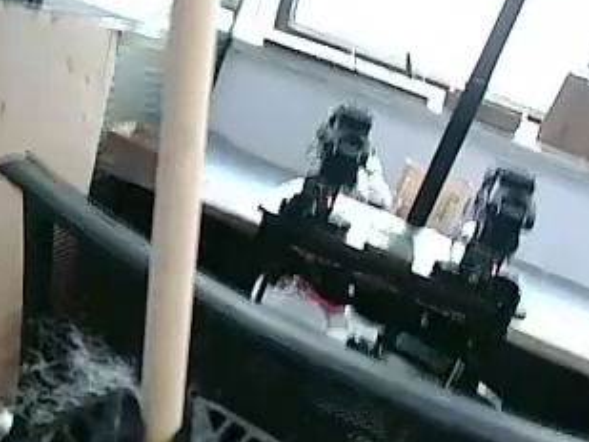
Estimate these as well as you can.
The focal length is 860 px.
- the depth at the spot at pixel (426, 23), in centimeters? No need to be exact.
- Approx. 207 cm
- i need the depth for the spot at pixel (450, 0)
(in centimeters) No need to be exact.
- Approx. 204 cm
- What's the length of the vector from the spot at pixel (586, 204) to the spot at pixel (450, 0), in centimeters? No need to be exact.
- Approx. 55 cm
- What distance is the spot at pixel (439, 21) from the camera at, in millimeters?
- Approx. 2057 mm
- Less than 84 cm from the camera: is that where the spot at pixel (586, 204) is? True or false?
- False
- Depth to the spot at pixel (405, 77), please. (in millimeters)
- Approx. 2056 mm
